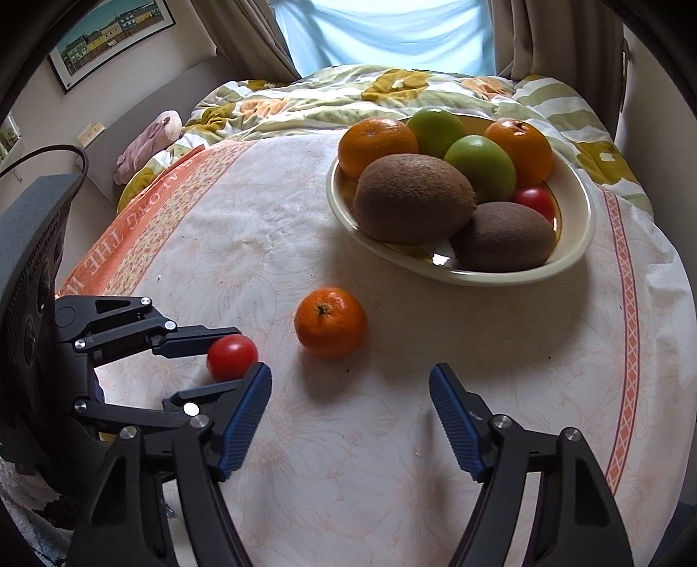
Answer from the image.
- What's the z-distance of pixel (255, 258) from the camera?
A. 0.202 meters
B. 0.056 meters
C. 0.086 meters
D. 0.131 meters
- A
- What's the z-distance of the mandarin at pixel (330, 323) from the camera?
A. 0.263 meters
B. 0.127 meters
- B
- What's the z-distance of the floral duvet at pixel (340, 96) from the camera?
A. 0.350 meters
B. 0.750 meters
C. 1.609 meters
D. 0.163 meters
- B
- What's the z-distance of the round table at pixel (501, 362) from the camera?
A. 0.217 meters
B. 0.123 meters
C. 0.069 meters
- B
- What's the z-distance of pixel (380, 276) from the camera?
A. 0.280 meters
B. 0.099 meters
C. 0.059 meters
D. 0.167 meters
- D
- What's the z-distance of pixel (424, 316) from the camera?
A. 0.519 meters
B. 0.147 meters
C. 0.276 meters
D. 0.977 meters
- B
